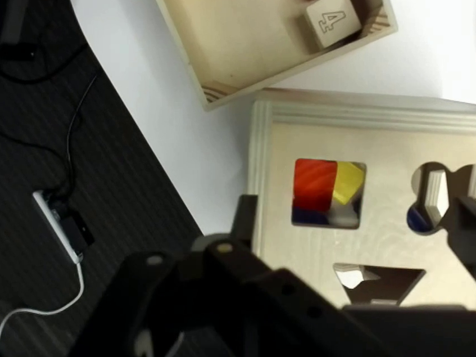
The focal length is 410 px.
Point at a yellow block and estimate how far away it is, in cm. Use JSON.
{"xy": [351, 175], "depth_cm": 21.4}
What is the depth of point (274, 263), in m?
0.215
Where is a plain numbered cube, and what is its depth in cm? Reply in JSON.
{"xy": [333, 20], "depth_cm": 28.0}
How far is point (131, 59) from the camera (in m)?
0.318
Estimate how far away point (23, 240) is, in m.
1.222
